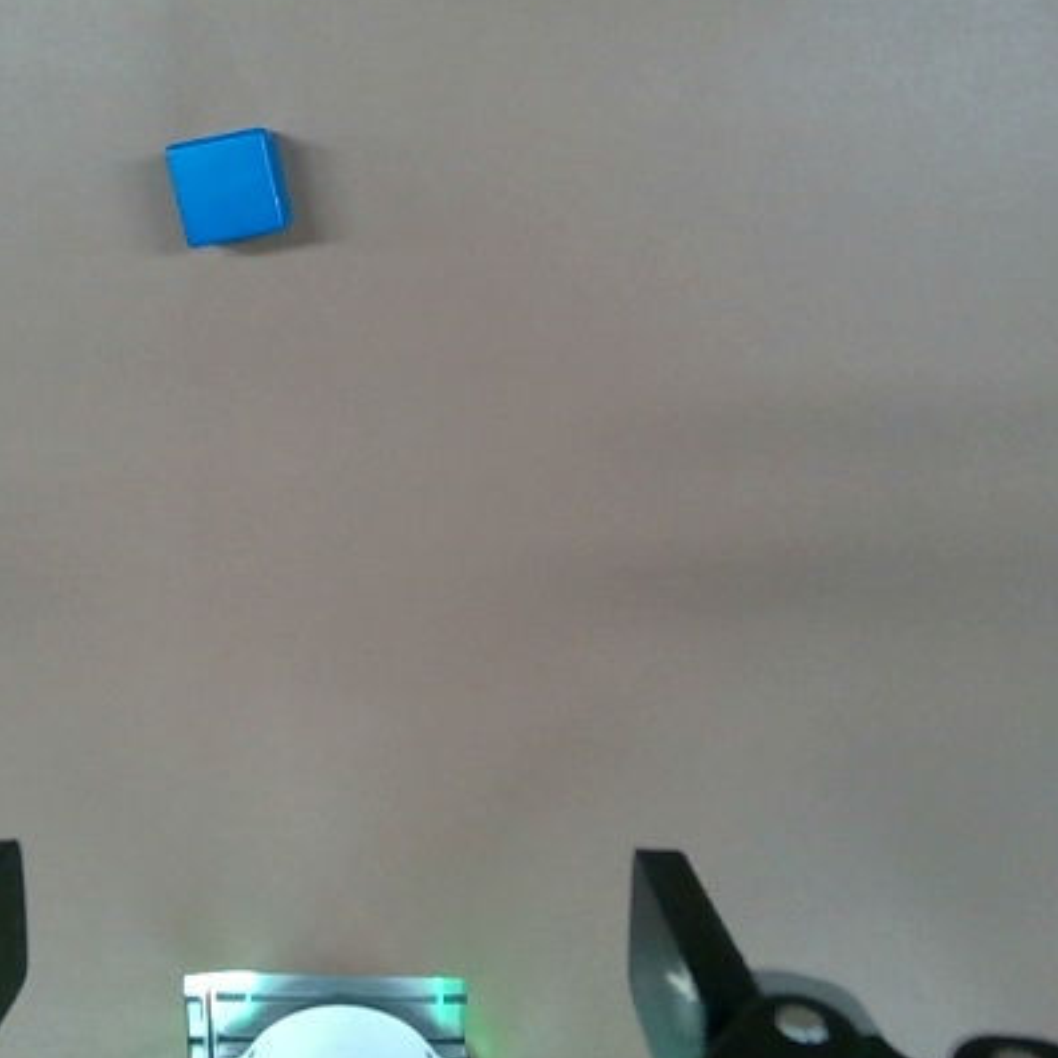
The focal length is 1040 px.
Question: I'm curious how wide the small deep-blue cube is.
Answer: 5.6 cm

Question: Along the viewing direction, how far away is the small deep-blue cube?
Answer: 50.4 cm

